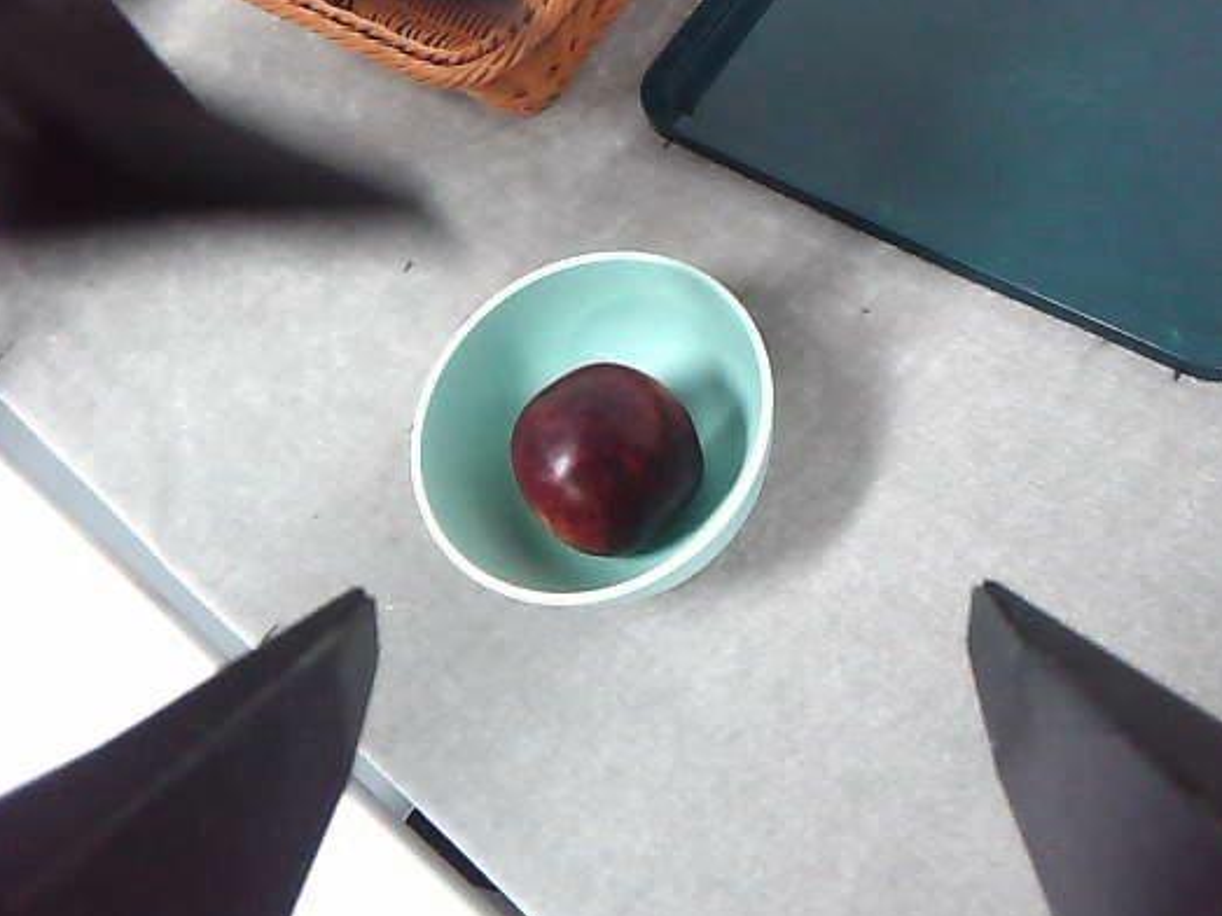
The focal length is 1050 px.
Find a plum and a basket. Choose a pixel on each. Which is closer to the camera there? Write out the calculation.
Plum: at (603, 456), depth ~ 32.1 cm
Basket: at (571, 12), depth ~ 43.2 cm
Comparison: 32.1 < 43.2
Answer: plum
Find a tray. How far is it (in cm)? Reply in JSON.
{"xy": [1029, 89], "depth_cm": 40.0}
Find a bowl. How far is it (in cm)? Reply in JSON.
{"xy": [587, 309], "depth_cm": 37.8}
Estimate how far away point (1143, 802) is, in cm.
8.5
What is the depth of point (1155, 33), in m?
0.39
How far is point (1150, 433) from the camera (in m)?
0.33
